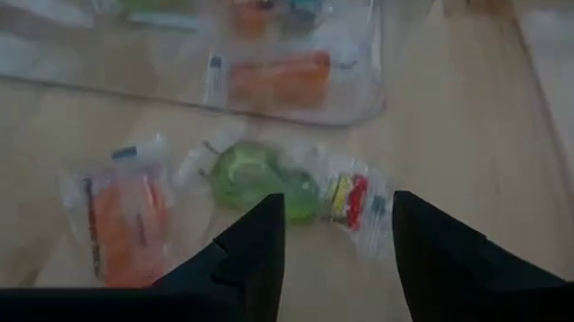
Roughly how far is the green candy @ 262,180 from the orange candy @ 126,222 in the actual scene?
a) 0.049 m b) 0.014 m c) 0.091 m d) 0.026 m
a

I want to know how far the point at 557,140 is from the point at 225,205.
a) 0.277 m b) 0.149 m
b

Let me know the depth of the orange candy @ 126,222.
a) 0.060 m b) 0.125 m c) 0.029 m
b

